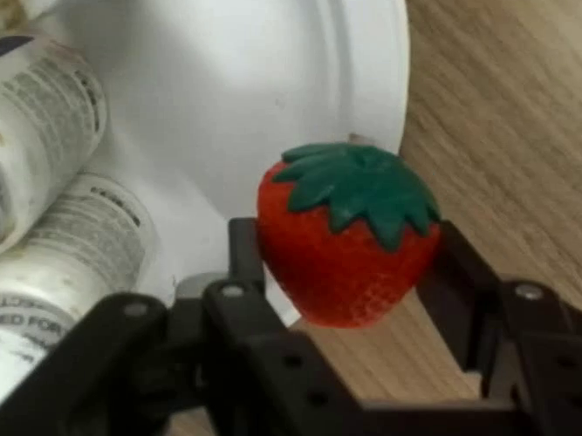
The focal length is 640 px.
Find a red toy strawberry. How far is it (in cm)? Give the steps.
Pixel: (349, 214)
Edge pixels: (278, 164), (406, 292)
Size in pixels = √((406 - 278)² + (292 - 164)²) = 181 px
Real size ≈ 4.4 cm
Depth = focal length · real size / size in pixels = 640 · 4.4 / 181 = 15.6 cm
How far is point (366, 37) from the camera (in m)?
0.169
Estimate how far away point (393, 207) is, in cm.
15.1
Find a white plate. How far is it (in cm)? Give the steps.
Pixel: (244, 47)
Edge pixels: (106, 88), (406, 30)
Size in pixels = √((406 - 106)² + (88 - 30)²) = 306 px
Real size ≈ 9.2 cm
Depth = focal length · real size / size in pixels = 640 · 9.2 / 306 = 19.2 cm
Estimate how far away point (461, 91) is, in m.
0.190
